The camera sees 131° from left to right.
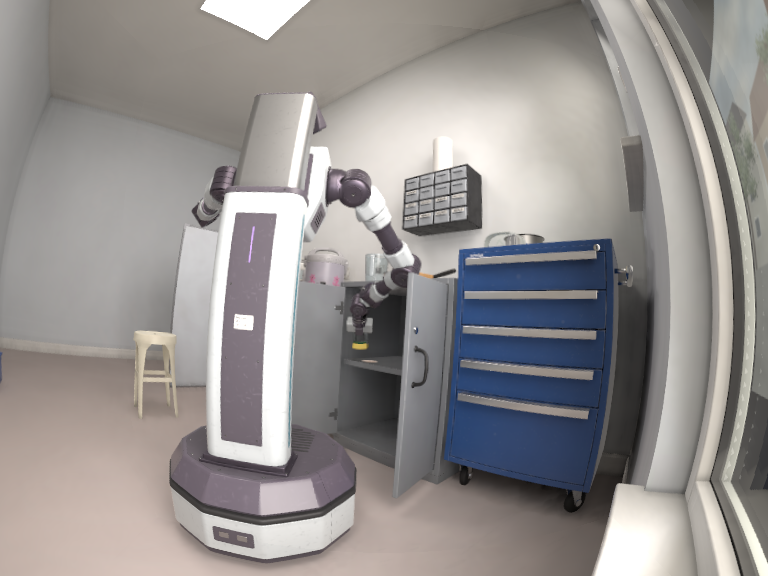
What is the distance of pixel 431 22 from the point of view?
172.3 centimetres

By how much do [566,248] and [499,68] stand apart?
139.4cm

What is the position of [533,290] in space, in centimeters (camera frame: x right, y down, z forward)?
(47.1, 0.8, 99.1)

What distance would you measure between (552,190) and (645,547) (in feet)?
4.854

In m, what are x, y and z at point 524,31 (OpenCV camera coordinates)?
(0.864, -1.577, 1.525)

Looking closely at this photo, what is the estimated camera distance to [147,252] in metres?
2.906

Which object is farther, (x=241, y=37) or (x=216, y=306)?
(x=241, y=37)

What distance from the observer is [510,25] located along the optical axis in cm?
159.0

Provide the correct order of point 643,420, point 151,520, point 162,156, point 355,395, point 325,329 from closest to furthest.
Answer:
point 151,520 → point 643,420 → point 325,329 → point 355,395 → point 162,156

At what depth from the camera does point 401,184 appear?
205.7 cm

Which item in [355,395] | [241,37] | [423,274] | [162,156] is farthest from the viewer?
[162,156]

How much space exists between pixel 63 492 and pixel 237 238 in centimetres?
99.4

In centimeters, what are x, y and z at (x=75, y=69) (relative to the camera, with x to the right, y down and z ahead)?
(-276.0, -195.5, 163.2)

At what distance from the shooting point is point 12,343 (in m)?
1.729

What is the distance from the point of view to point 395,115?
7.118 ft

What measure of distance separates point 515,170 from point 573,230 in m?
0.441

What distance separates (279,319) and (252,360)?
111 millimetres

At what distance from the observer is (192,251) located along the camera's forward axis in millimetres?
2152

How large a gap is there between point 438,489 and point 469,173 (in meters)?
1.420

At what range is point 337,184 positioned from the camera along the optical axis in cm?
93.7

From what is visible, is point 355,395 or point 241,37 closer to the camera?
point 355,395

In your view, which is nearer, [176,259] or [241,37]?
[241,37]

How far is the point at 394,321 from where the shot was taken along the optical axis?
187.3cm
